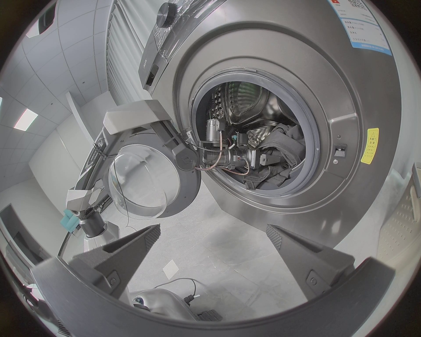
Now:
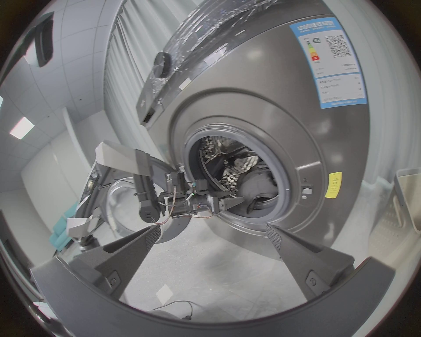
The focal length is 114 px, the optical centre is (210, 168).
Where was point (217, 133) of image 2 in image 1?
[232, 78]
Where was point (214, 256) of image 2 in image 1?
[221, 232]
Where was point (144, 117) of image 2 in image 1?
[146, 78]
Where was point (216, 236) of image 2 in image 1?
[224, 212]
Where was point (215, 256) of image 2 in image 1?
[222, 233]
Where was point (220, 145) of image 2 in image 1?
[230, 114]
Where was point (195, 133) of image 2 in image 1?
[204, 84]
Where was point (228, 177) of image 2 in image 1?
hidden
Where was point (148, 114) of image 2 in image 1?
[151, 75]
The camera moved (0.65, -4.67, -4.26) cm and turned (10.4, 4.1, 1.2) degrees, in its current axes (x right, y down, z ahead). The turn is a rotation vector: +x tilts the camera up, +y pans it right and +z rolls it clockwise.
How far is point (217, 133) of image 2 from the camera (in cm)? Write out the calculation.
Match in image 1: (232, 78)
Lens distortion: too large to triangulate
Estimated depth ≈ 22.3 cm
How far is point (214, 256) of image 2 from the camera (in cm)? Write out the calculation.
Match in image 1: (221, 232)
Lens distortion: too large to triangulate
Estimated depth ≈ 55.2 cm
